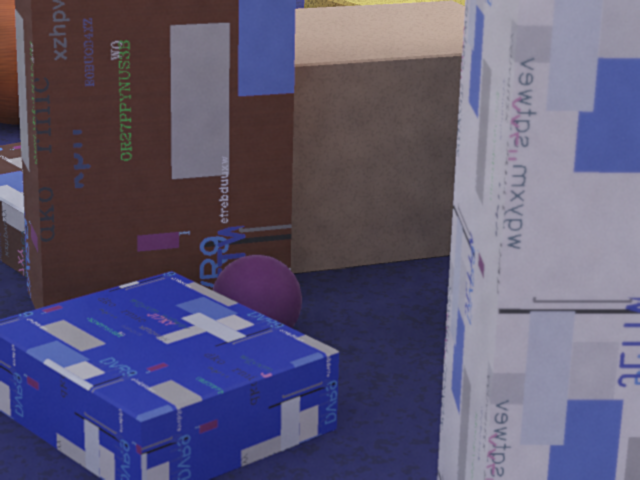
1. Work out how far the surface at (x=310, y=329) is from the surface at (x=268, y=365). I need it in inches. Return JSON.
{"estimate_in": 3.7}
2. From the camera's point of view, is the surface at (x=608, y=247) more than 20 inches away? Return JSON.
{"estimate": false}
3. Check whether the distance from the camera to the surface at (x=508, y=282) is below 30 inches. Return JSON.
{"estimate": true}
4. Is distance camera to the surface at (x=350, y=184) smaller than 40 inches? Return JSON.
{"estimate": true}
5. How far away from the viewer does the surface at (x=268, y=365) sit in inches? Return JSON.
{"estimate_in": 17.3}
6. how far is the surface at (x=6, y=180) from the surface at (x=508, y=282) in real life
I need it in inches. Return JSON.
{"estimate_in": 12.6}
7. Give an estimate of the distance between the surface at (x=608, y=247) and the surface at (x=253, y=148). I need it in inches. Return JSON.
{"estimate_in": 8.9}
